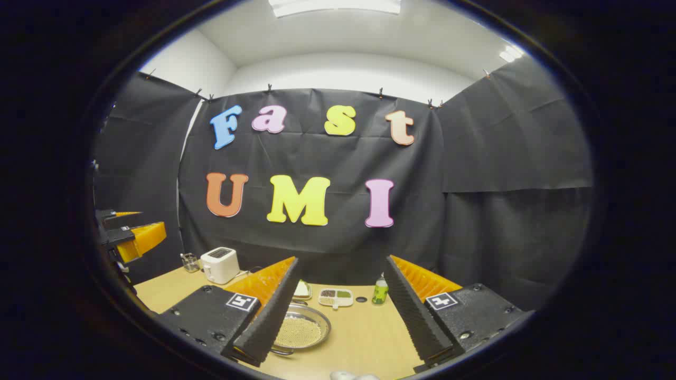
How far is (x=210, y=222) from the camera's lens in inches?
31.56

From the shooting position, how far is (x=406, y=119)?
100.2cm

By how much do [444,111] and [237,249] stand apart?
1.749 m

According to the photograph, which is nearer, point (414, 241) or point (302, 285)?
point (302, 285)

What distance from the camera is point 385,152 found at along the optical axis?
0.978 meters

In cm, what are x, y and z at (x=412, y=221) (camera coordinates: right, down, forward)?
(43.9, 18.8, 94.3)

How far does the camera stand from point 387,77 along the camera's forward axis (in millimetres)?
1103

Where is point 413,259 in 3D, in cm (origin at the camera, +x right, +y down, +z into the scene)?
(46.3, 46.5, 91.9)

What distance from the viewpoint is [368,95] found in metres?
1.030

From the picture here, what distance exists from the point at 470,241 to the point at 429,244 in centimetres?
29.1

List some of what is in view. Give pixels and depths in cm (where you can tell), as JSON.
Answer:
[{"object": "toaster", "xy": [220, 265], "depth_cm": 57.7}, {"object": "pot", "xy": [300, 330]}, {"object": "divided dish", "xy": [336, 297], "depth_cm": 64.9}, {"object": "green bottle", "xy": [379, 290], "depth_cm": 58.5}]

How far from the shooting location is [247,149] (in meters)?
0.924

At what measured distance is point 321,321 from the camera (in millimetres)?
463

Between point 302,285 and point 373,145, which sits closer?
point 302,285

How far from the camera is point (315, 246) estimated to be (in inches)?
35.83

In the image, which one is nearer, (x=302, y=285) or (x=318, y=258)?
(x=302, y=285)

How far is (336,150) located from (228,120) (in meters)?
0.803

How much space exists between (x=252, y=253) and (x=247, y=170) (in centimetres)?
57.0
